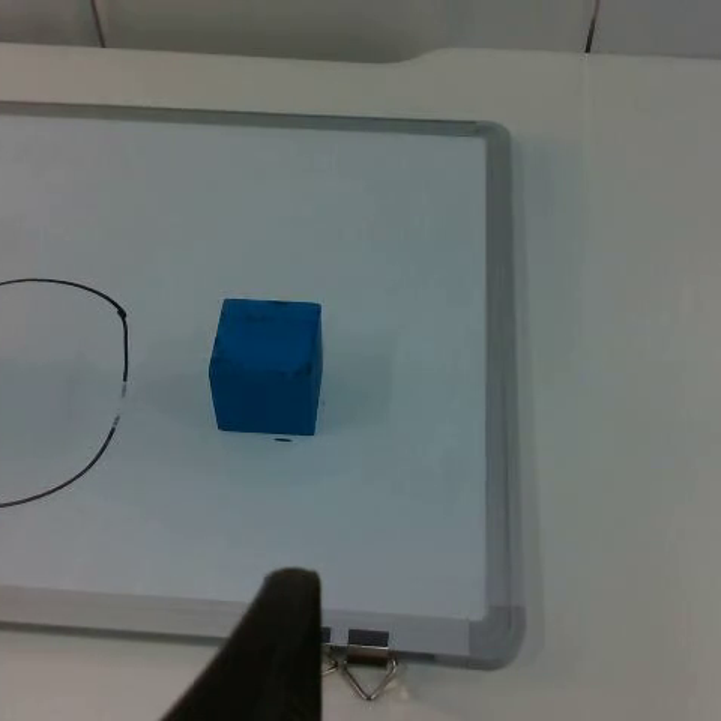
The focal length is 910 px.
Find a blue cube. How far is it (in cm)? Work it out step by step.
Location: (268, 365)
Edges: (263, 432), (269, 300)
Apparent size = √((269 − 263)² + (432 − 300)²) = 132 px
Real size ≈ 6.7 cm
Distance from the camera = focal length × real size ÷ apparent size = 910 × 6.7 ÷ 132 = 46.2 cm
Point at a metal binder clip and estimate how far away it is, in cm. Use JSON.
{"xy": [362, 661], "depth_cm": 39.4}
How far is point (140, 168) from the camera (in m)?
0.607
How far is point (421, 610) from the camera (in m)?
0.404
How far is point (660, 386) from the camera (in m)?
0.489
